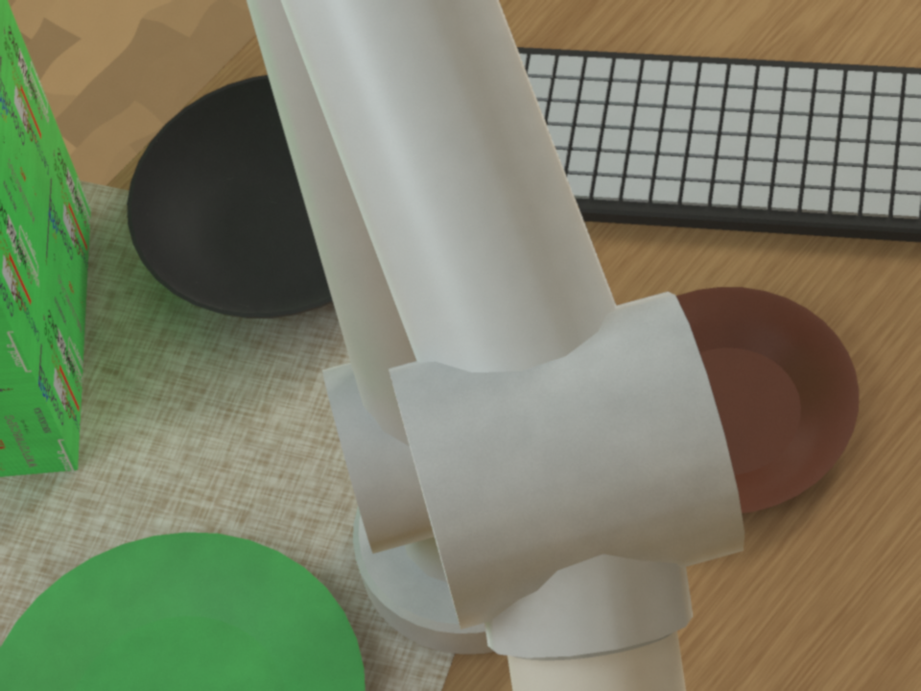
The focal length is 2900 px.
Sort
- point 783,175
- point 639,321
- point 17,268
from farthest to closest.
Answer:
point 783,175
point 17,268
point 639,321

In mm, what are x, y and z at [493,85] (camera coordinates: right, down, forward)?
(13, -101, 1132)

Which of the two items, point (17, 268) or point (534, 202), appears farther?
point (17, 268)

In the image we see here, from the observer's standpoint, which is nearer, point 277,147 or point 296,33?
point 296,33

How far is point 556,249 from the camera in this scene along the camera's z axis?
3.694 feet

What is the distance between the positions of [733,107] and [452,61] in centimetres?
77.4

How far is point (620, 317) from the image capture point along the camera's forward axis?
3.708 feet

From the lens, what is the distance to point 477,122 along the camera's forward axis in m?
1.124

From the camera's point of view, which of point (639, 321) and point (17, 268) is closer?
point (639, 321)

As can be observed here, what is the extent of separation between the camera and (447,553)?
1.100 meters

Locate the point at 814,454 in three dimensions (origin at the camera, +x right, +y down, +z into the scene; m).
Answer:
(0.212, 0.065, 1.737)

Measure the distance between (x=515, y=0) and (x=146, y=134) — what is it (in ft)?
2.721

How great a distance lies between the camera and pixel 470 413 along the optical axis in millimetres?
1105

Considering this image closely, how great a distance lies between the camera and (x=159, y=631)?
1.736 metres

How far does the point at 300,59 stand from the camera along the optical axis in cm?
134.8

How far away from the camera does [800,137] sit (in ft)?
6.104

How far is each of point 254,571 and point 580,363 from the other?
0.661m

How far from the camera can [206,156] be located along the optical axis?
1.907m

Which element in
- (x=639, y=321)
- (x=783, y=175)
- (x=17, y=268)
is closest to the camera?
(x=639, y=321)

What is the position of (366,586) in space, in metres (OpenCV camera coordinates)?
(-0.055, 0.143, 1.713)

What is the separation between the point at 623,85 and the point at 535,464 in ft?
2.732

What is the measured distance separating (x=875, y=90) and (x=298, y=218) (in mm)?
383

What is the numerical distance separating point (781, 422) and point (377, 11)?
2.285ft
